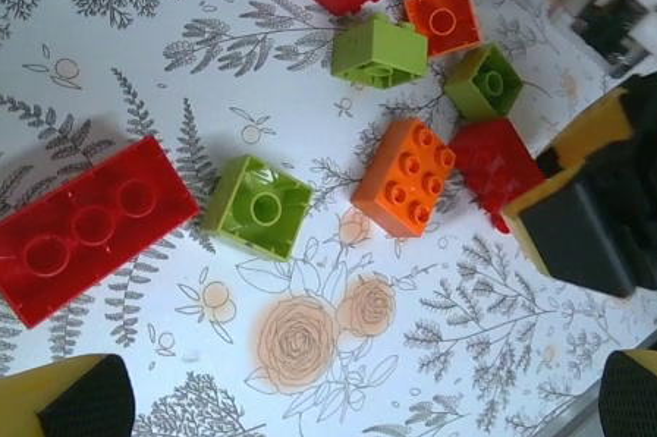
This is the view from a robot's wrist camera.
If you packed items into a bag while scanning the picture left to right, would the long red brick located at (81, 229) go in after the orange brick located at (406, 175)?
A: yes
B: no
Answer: B
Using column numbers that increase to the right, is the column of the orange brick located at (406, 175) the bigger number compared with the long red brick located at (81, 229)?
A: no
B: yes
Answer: B
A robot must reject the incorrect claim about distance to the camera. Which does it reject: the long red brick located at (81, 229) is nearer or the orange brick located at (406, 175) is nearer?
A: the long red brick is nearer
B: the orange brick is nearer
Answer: B
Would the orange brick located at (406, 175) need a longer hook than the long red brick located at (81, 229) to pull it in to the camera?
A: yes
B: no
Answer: A
